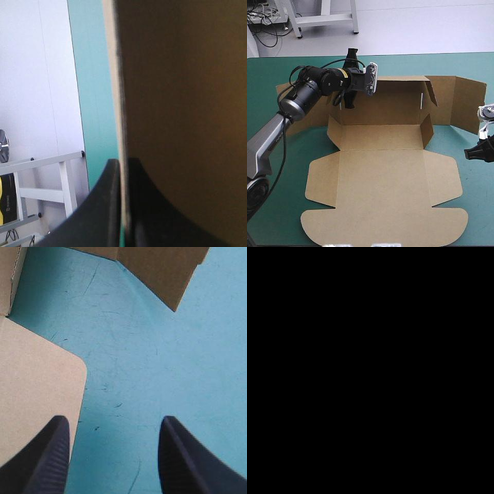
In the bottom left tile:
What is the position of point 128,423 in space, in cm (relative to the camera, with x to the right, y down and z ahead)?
(0.5, 5.6, 33.1)

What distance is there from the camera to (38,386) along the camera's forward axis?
322 millimetres

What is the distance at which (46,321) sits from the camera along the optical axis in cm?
33.5

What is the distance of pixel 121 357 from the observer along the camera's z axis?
34.1 cm

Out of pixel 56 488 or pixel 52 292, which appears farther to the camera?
pixel 52 292

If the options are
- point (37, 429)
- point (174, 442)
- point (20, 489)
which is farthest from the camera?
point (37, 429)

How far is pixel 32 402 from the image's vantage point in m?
0.319

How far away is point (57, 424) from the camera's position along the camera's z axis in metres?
0.109

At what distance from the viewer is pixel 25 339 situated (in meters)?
0.328

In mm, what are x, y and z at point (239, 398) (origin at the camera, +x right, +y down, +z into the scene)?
(128, 31, 351)

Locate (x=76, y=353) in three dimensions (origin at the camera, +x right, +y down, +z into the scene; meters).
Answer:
(-0.052, -0.019, 0.334)

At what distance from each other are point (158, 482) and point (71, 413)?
0.113 meters

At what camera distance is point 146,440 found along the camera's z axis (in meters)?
0.331

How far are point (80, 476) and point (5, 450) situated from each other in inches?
3.10

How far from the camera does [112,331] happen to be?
344 mm

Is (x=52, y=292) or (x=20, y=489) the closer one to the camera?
(x=20, y=489)

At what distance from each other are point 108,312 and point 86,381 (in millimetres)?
82

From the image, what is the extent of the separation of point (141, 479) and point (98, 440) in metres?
0.059

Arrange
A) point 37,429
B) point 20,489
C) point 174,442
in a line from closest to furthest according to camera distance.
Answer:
point 20,489, point 174,442, point 37,429

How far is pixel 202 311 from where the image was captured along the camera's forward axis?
0.361 meters

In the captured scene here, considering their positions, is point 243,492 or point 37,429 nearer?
point 243,492

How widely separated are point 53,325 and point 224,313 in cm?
19.6

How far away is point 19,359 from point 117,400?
114mm
